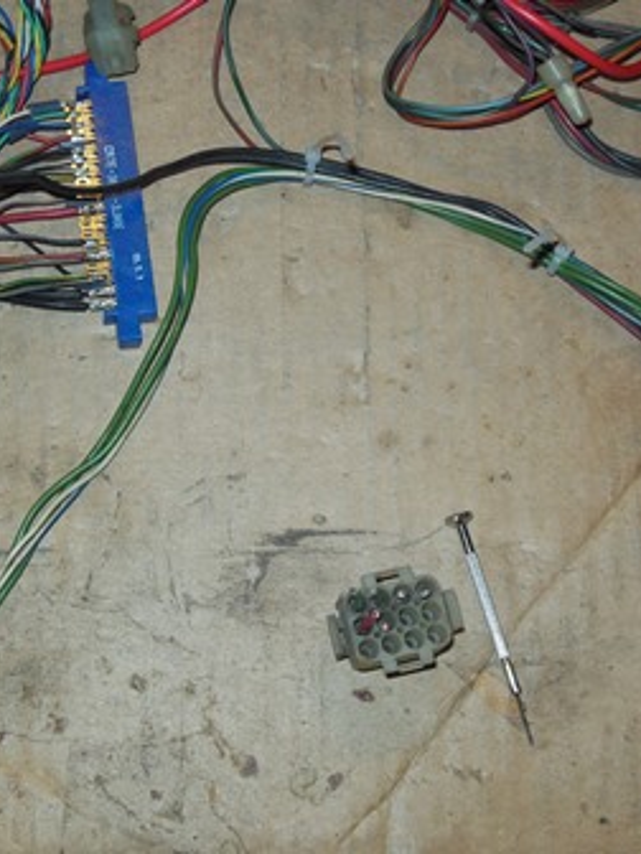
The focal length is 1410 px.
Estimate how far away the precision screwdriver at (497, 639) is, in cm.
41.6
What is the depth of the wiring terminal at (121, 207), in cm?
44.7
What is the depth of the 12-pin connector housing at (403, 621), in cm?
40.5
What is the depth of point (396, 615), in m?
0.392
